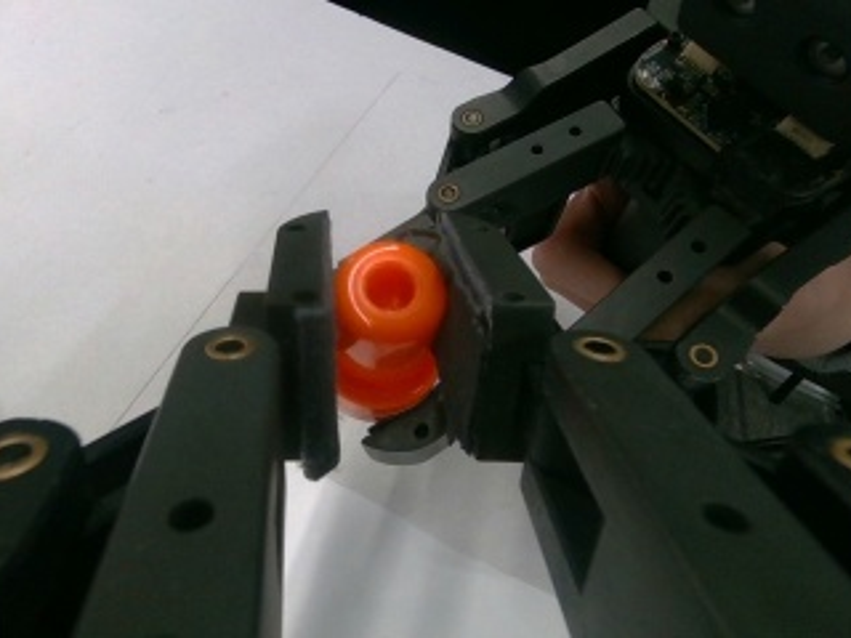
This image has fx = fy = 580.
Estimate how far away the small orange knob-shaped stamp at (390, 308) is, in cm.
10.6
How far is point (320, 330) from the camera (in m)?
0.082
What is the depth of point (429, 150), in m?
0.331
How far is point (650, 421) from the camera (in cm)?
6.3
